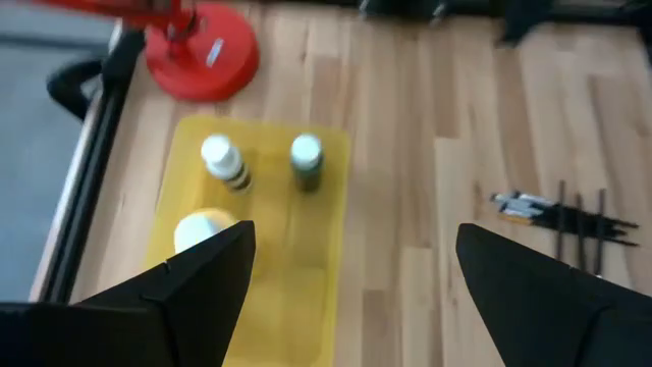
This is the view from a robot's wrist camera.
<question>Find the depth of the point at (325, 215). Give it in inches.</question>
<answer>15.5 inches</answer>
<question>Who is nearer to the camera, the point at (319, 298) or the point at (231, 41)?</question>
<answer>the point at (319, 298)</answer>
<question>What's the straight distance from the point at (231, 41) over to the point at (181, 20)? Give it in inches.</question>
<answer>3.0 inches</answer>
